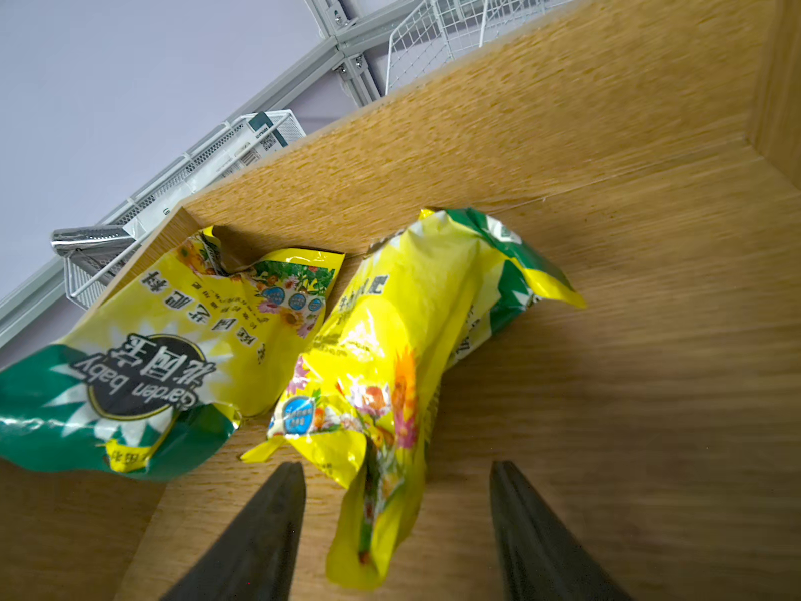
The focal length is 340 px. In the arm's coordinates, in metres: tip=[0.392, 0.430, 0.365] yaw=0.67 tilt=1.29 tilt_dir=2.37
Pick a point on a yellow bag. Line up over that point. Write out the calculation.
Yellow bag: pixel (455, 276)
Spot straight below the gripper: (440, 516)
Offset right in the picture ≈ 0.028 m
Offset up in the picture ≈ 0.049 m
Picture right, in the arm's axes = (cos(yaw), sin(yaw)) = (cos(0.67), sin(0.67)) = (0.784, 0.621)
Picture up, in the arm's axes = (-sin(yaw), cos(yaw)) = (-0.621, 0.784)
Move = offset right × picture right + offset up × picture up = 0.028 × (0.784, 0.621) + 0.049 × (-0.621, 0.784) = (-0.008, 0.056) m
Target = tip + move = (0.392, 0.430) + (-0.008, 0.056) = (0.384, 0.486) m
Distance to move = √((-0.008)² + 0.056²) = 0.057 m
Lined up before the move (within 0.02 m)? 0.057 ≥ 0.02, so no
